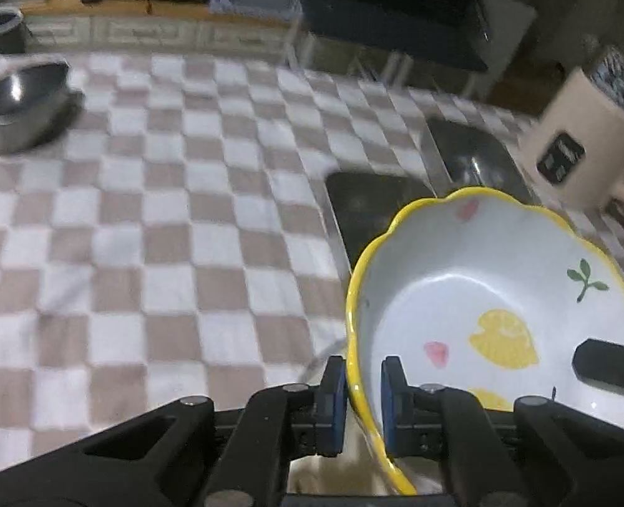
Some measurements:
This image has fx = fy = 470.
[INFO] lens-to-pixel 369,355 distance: 0.16 metres
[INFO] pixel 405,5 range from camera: 1.79 metres
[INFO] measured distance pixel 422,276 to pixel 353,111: 0.39 metres
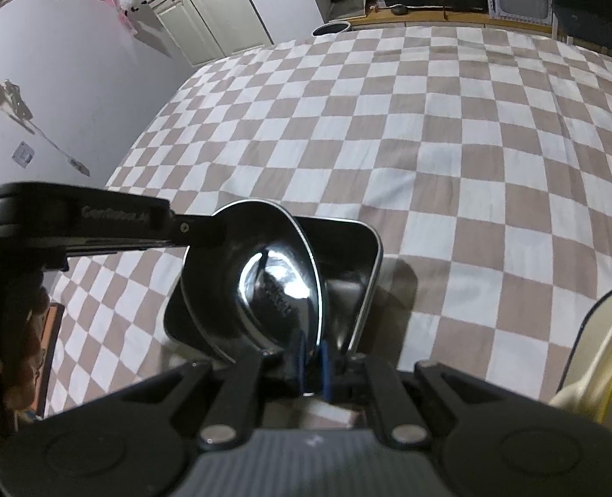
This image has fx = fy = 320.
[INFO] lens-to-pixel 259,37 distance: 1.94 metres
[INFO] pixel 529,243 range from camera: 0.19 metres
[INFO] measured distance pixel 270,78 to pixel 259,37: 1.99 metres
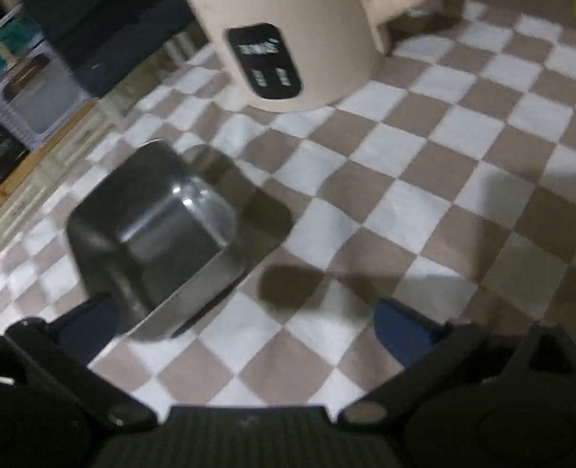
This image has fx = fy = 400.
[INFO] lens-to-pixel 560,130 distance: 0.21 metres
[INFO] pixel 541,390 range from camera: 0.06 metres
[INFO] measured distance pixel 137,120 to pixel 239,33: 0.18 metres
